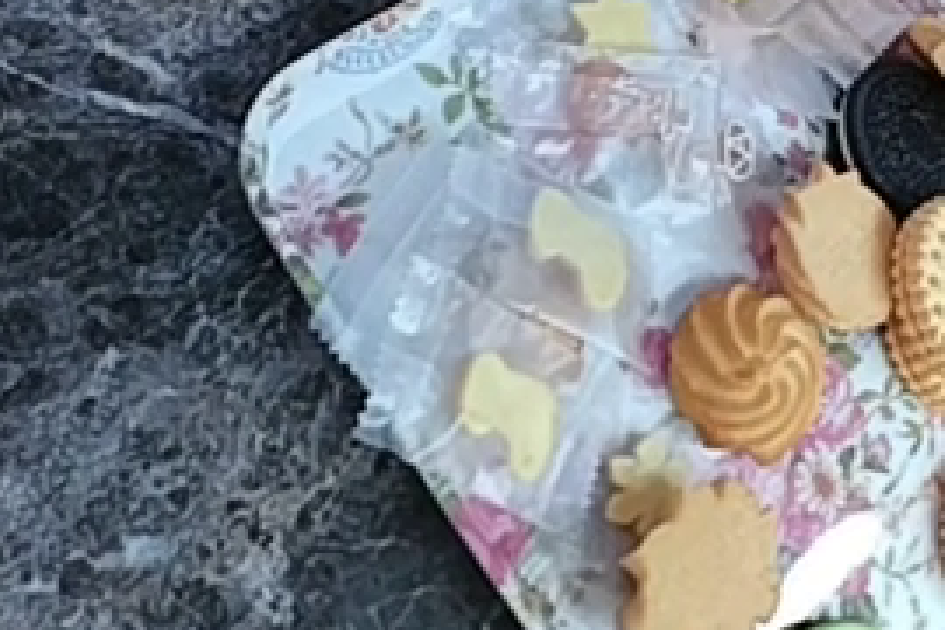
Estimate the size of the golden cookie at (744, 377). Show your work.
Physical size ≈ 3.6 cm
Edge pixels: (722, 444), (772, 295)
Apparent size = √((772 - 722)² + (444 - 295)²) = 157 px
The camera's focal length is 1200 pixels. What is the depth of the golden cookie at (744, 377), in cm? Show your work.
Depth = focal length · physical size / apparent size = 1200 · 3.6 / 157 = 27.5 cm
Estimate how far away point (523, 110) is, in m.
0.257
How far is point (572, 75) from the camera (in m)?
0.263
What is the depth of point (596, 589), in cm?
25.8
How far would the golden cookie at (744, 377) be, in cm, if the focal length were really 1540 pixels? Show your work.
Depth = focal length · physical size / apparent size = 1540 · 3.6 / 157 = 35.3 cm
